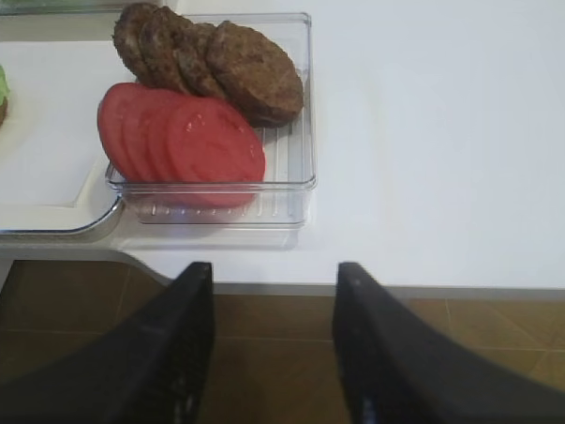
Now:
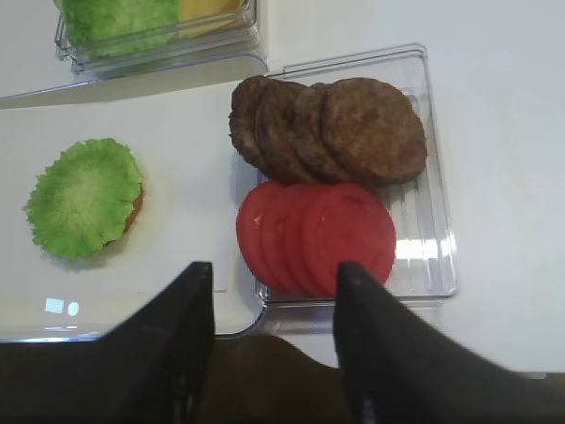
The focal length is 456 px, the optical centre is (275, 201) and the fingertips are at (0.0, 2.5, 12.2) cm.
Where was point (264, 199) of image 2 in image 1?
[132, 92]
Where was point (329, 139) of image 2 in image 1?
[212, 58]
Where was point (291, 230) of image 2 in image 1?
[157, 121]
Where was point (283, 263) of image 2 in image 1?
[143, 150]
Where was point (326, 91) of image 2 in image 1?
[217, 29]
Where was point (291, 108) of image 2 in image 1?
[181, 31]
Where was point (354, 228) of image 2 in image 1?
[225, 143]
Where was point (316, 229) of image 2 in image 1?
[184, 126]
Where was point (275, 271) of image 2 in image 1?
[132, 156]
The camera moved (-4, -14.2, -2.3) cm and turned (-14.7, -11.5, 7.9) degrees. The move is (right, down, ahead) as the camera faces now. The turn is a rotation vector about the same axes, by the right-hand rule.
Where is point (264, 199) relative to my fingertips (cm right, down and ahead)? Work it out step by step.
In image 1: (132, 92)
Lens distortion: small
Without the rotation = (132, 92) rotated by (14.7, 11.5, -7.9) degrees = (197, -18)
Disparity in y = -18 − 199 = -217 px
Pixels from centre = -18 − 201 = -219 px
Depth = (focal length × move down − pixels from centre × move ahead) ÷ disparity = (456 × (-14.2) − (-219) × (-2.3)) ÷ (-217) = (-6475.2 − 503.7) ÷ (-217) = -6978.9 ÷ (-217) = 32.2 cm
Right of the camera = (x − centre x) × depth ÷ focal length = (264 − 275) × 32.2 ÷ 456 = -0.8 cm
Down from the camera = (y − centre y) × depth ÷ focal length = (199 − 201) × 32.2 ÷ 456 = -0.1 cm
Offset = (right, down, depth) − fingertips = (-0.8, -0.1, 32.2) − (0.0, 2.5, 12.2) = (-0.8, -2.6, 20.0) cm
Between the fingers? no
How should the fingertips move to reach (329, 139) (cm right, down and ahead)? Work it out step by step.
In image 1: (212, 58)
Lens distortion: small
Without the rotation = (212, 58) rotated by (14.7, 11.5, -7.9) degrees = (272, -77)
Disparity in y = -77 − 139 = -216 px
Pixels from centre = -77 − 201 = -278 px
Depth = (focal length × move down − pixels from centre × move ahead) ÷ disparity = (456 × (-14.2) − (-278) × (-2.3)) ÷ (-216) = (-6475.2 − 639.4) ÷ (-216) = -7114.6 ÷ (-216) = 32.9 cm
Right of the camera = (x − centre x) × depth ÷ focal length = (329 − 275) × 32.9 ÷ 456 = 3.9 cm
Down from the camera = (y − centre y) × depth ÷ focal length = (139 − 201) × 32.9 ÷ 456 = -4.5 cm
Offset = (right, down, depth) − fingertips = (3.9, -4.5, 32.9) − (0.0, 2.5, 12.2) = (3.9, -7.0, 20.7) cm
Between the fingers? no
